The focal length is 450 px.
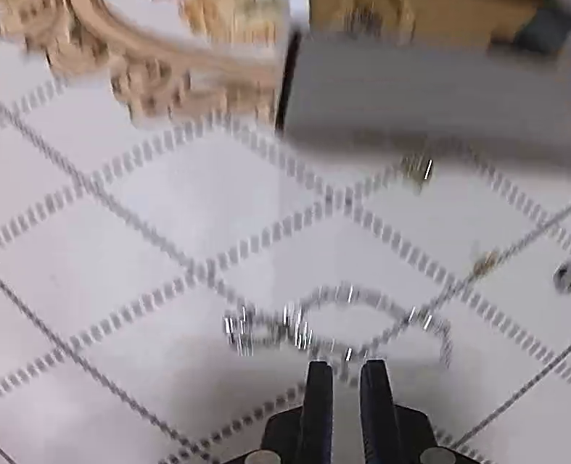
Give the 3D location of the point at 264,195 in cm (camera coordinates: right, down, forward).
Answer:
(-0.9, -1.5, 18.1)

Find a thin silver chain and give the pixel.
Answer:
(335, 320)

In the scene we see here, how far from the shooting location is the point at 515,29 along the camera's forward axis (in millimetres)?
220

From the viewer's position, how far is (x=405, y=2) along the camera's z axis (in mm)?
209

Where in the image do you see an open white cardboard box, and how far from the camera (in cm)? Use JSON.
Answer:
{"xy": [451, 106], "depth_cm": 16.3}

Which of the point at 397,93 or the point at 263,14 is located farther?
the point at 263,14

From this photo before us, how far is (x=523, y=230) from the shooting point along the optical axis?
0.621ft

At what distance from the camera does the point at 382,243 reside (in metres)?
0.181

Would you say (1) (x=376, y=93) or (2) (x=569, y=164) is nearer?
(1) (x=376, y=93)

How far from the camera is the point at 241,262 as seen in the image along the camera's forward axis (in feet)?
0.569

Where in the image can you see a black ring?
(567, 278)

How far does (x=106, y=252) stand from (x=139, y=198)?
0.026 metres

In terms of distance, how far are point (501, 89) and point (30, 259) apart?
7.81 inches

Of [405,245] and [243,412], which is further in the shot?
[405,245]

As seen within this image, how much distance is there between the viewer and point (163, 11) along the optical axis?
20.1cm

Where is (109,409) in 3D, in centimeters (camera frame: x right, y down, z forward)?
(-7.0, 6.7, 15.4)

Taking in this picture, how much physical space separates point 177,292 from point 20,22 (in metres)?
0.177

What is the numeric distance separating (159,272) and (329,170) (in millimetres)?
81

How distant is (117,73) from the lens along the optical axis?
19.0 cm

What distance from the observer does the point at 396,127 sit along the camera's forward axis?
183mm
